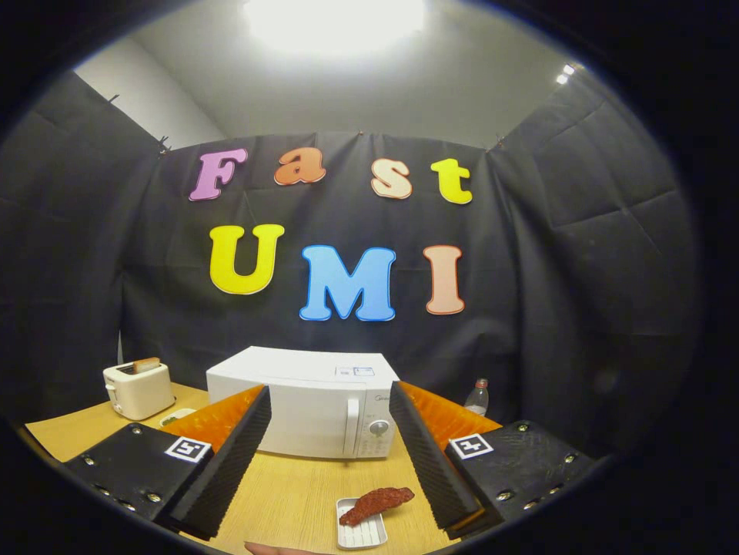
Taking depth into account, what's the distance between the surface at 483,267 and the surface at 257,129, in cm?
Answer:
roughly 256.8cm
Taking depth into account, what's the distance between the surface at 226,129 and the surface at 283,314, in cm?
Answer:
roughly 256.4cm
Taking depth into account, what's the distance between the surface at 343,140 and the surface at 234,390, in cm?
Answer:
roughly 123.9cm
Is the surface at 226,129 set back farther from the camera than the surface at 283,314? Write 1 for yes and 0 for no.
Answer:
1
Would you say the surface at 257,129 is behind the surface at 170,228, depth-wise, from the camera's view? Write 1 for yes and 0 for no.
Answer:
1
How far back from the lens is the surface at 234,390, in cm?
Answer:
roughly 40.3cm
the depth at the surface at 343,140, in cm?
Answer:
roughly 106.8cm
